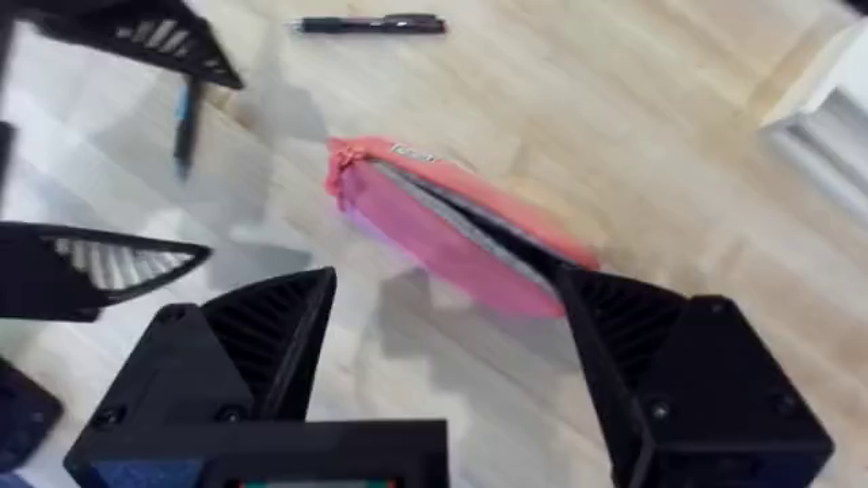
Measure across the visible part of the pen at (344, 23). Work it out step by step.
Actual size ≈ 13.9 cm
Endpoints: (290, 23), (445, 23)
Apparent size = 445 - 290 = 155 px
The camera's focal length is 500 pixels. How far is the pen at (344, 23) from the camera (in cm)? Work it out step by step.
Depth = focal length × actual size / apparent size = 500 × 13.9 / 155 = 44.8 cm
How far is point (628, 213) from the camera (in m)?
0.44
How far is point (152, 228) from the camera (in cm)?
44.4
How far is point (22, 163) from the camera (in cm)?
44.8
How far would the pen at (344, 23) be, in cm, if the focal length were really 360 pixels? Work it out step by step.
Depth = focal length × actual size / apparent size = 360 × 13.9 / 155 = 32.3 cm
